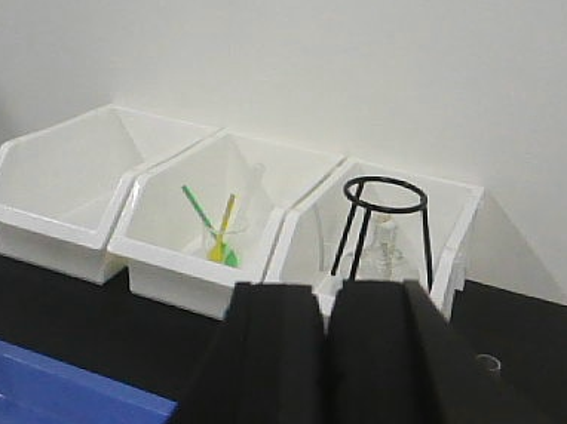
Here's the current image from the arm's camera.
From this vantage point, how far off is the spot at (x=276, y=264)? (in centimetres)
65.8 cm
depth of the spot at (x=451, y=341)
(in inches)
3.9 in
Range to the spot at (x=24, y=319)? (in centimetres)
69.0 cm
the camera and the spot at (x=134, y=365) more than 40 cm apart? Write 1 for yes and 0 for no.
1
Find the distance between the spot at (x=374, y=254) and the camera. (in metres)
0.709 m
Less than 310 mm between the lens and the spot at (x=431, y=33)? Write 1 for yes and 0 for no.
0
